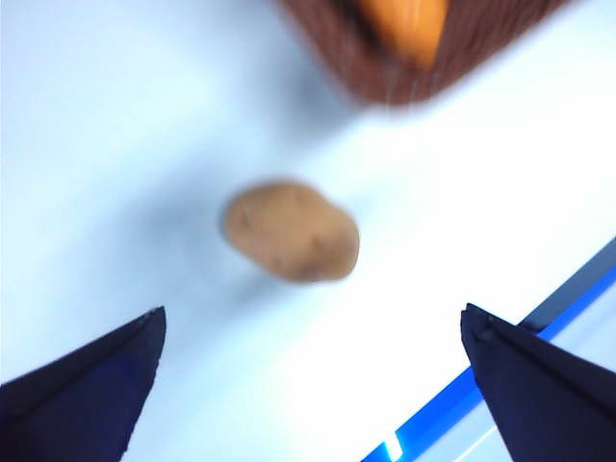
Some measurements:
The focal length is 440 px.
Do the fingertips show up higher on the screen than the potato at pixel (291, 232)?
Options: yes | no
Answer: no
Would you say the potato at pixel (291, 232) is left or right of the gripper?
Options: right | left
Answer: left
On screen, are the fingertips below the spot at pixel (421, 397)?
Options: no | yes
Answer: no
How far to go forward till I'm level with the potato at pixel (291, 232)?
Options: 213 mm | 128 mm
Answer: 128 mm
